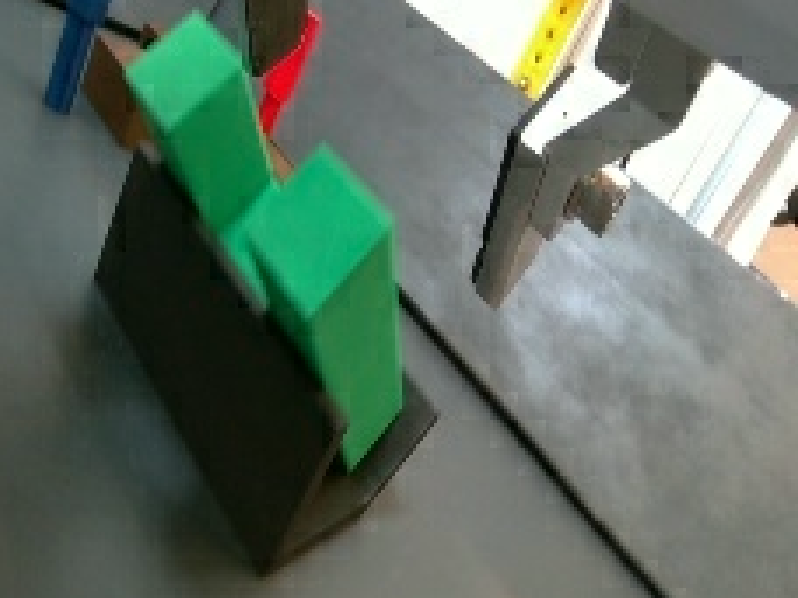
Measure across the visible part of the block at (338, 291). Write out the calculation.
Actual span ≈ 9.8 cm
Edges: (301, 165), (381, 433)
Span in pixels = √((381 − 301)² + (433 − 165)²) = 280 px
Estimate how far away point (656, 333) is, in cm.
37.5
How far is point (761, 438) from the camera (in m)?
0.34
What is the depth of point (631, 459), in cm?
33.8
